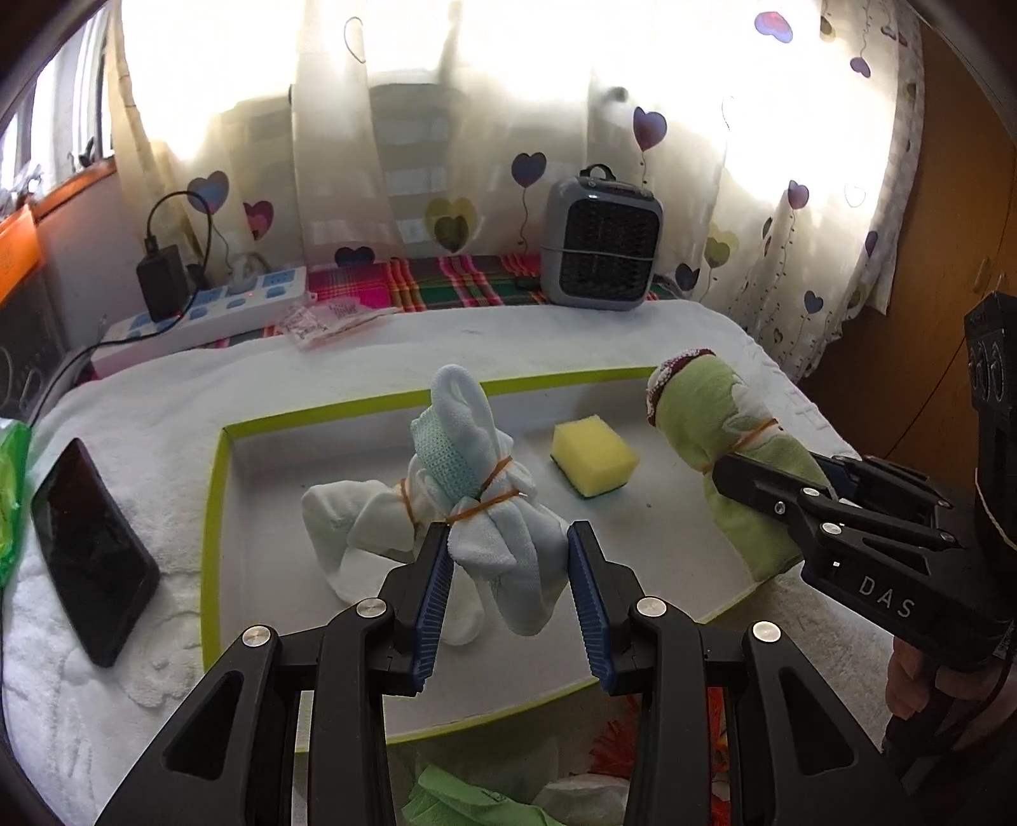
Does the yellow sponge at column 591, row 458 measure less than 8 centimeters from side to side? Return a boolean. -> True
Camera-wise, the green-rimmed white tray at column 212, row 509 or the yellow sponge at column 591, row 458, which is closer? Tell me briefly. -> The nearer one is the green-rimmed white tray.
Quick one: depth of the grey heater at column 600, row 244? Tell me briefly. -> About 32.9 centimeters from the camera.
